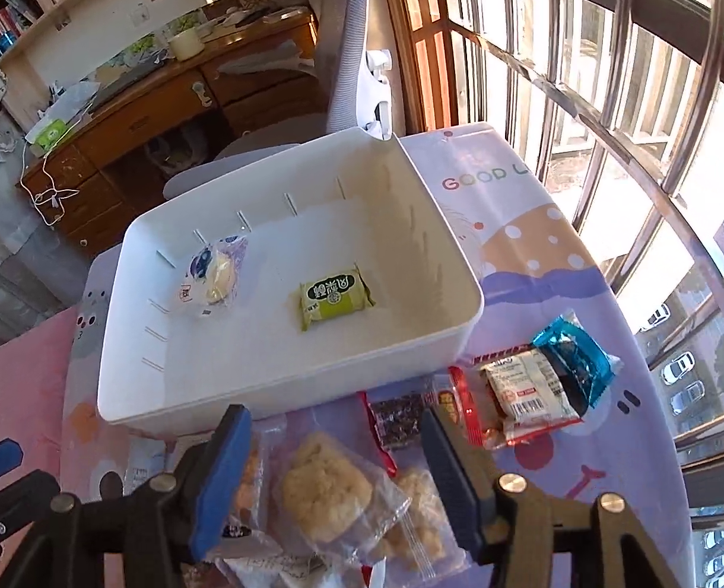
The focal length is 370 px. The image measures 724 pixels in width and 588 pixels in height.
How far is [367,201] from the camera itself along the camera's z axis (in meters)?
0.405

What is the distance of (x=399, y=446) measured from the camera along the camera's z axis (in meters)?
0.238

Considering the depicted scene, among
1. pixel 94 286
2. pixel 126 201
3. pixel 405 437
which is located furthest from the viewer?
pixel 126 201

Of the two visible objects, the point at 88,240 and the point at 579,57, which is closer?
the point at 579,57

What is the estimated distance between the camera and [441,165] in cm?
41.8

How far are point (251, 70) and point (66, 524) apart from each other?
1.037 meters

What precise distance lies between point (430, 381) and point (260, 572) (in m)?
0.191

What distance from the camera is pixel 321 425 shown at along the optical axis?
0.284m

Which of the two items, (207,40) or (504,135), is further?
(207,40)

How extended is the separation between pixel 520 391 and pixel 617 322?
13.3 cm

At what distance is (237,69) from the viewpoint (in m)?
0.810

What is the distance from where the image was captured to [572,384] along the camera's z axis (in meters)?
0.248

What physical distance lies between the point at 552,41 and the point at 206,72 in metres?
0.875

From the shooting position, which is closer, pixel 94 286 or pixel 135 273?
pixel 135 273

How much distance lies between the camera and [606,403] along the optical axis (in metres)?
0.242

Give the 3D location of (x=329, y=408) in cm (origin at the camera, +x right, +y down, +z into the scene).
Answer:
(-2.7, 9.5, 29.1)

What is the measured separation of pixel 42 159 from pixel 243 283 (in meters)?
1.113

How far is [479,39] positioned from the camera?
519 mm

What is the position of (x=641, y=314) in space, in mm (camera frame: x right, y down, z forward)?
(373, 20, 377)

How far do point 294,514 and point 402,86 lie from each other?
927mm

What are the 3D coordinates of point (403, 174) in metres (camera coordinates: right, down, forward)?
(0.040, -0.115, 0.335)

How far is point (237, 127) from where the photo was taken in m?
0.992

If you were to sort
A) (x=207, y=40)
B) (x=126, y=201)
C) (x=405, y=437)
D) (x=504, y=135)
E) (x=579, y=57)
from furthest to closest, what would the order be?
(x=126, y=201) → (x=207, y=40) → (x=504, y=135) → (x=579, y=57) → (x=405, y=437)
